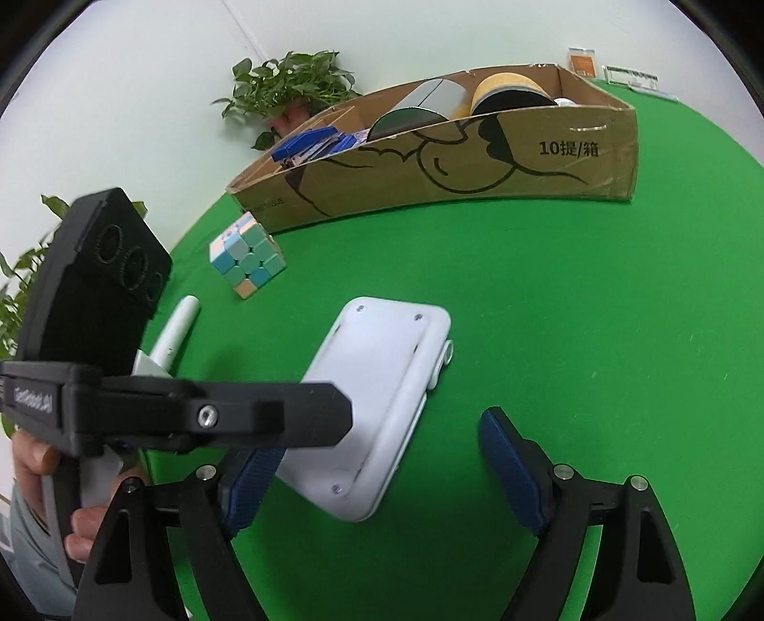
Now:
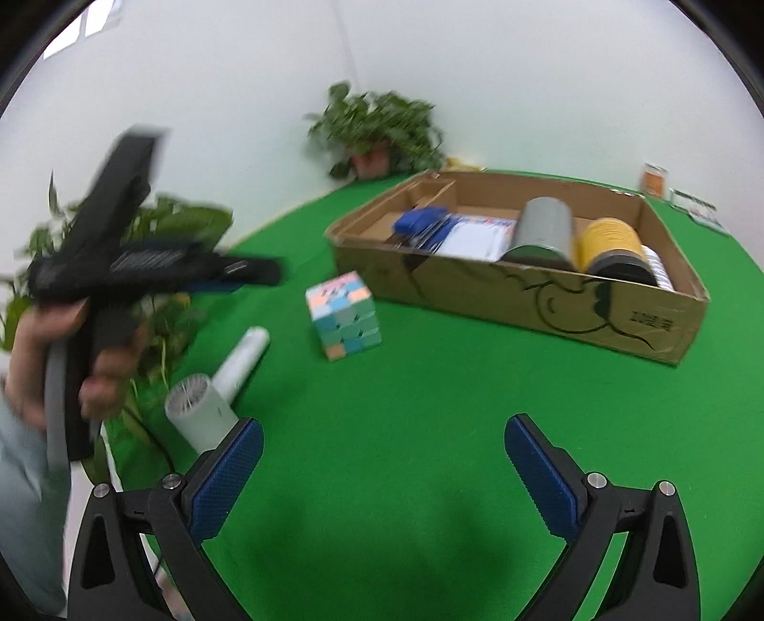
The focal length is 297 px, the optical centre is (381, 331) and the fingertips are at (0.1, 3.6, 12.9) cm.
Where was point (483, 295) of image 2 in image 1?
[370, 183]
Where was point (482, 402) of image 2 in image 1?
[382, 286]
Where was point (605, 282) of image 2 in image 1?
[486, 118]
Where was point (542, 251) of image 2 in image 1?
[408, 114]
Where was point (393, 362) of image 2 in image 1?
[296, 279]
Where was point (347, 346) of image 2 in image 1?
[255, 279]
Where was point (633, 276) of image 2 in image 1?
[523, 104]
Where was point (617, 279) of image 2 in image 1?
[500, 111]
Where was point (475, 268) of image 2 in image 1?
[348, 158]
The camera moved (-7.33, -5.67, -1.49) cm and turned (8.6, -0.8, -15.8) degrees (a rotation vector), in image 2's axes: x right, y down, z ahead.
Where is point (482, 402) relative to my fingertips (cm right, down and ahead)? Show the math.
Match in image 1: (382, 286)
Lens distortion: too large to triangulate
Estimated depth ≈ 22.2 cm
Right of the camera ≈ 8.1 cm
Down from the camera ≈ 5.6 cm
From the fingertips = (right, down, depth) - fingertips = (8.1, 5.6, 22.2) - (0.1, 3.6, 12.9) = (8.0, 2.0, 9.3) cm
Between the fingers? no
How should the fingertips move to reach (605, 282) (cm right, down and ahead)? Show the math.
Match in image 1: (486, 118)
Lens distortion: too large to triangulate
Estimated depth ≈ 19.0 cm
Right of the camera ≈ 18.4 cm
Down from the camera ≈ -4.1 cm
From the fingertips = (right, down, depth) - fingertips = (18.4, -4.1, 19.0) - (0.1, 3.6, 12.9) = (18.3, -7.7, 6.1) cm
Between the fingers? no
